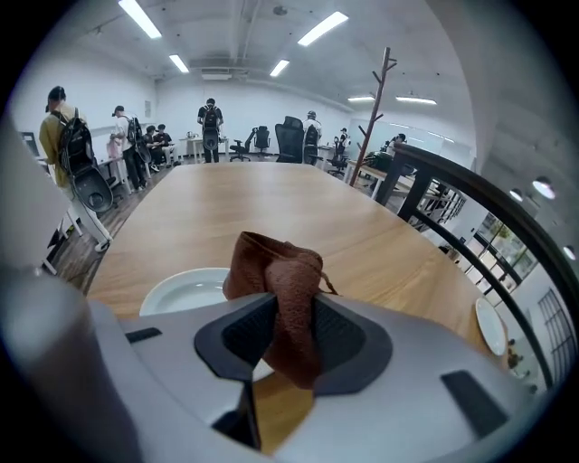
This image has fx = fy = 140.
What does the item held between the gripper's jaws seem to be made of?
It seems to be made of soft fabric.
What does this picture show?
A gripper holds a brown cloth over a wooden table with white plates, in a room with several people.
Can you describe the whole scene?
A gripper with dark jaws is holding a brown cloth above a light wooden table, with a white plate beneath it and another at the right edge. Behind the table is a bright room with white walls, ceiling lights, black office chairs and a branching wooden coat stand. Several people are standing or sitting around the room, some of them wearing black gear on their backs.
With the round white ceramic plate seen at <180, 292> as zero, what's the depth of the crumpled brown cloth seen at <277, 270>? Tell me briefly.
Just about -0.8 inches.
